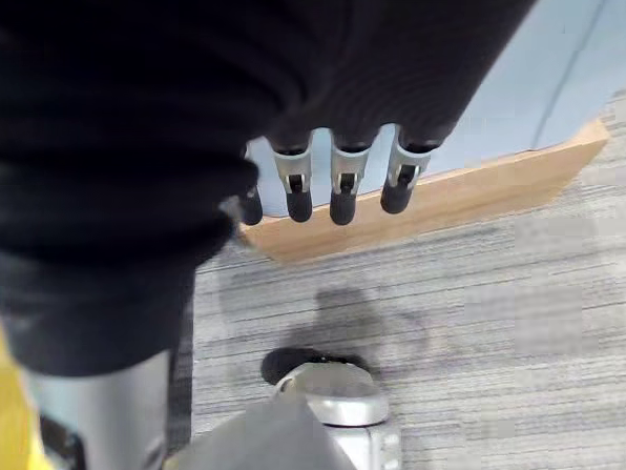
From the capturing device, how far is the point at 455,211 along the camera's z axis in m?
0.558

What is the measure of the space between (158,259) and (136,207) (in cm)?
1.0

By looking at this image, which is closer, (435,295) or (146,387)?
(146,387)

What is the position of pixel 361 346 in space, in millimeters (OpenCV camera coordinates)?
(84, 195, 580)

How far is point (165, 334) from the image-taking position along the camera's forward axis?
0.228 ft

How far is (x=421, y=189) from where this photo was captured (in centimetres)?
46.9

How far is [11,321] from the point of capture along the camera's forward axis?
5.3 centimetres

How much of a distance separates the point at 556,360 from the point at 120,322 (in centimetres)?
65.7

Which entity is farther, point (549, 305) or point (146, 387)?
point (549, 305)

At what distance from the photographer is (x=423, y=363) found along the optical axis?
0.558 metres

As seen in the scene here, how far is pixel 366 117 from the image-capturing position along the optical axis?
11.1cm

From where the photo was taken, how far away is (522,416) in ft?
1.686

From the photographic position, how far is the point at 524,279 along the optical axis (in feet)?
1.923

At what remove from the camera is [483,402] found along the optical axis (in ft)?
1.728

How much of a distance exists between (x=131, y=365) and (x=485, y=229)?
0.663 metres

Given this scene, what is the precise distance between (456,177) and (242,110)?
428 millimetres

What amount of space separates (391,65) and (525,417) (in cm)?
61.2

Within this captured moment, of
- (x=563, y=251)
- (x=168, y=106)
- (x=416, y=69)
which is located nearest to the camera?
(x=168, y=106)

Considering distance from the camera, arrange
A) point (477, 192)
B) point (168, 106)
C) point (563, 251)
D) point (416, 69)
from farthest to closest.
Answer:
point (563, 251) > point (477, 192) > point (416, 69) > point (168, 106)

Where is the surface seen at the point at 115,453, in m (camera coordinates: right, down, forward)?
(-0.043, 0.048, 0.069)

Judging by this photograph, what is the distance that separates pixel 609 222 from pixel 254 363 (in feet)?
2.164

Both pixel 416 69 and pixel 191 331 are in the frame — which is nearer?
pixel 416 69

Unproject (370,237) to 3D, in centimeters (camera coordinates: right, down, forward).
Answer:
(10.3, 0.5, 61.3)
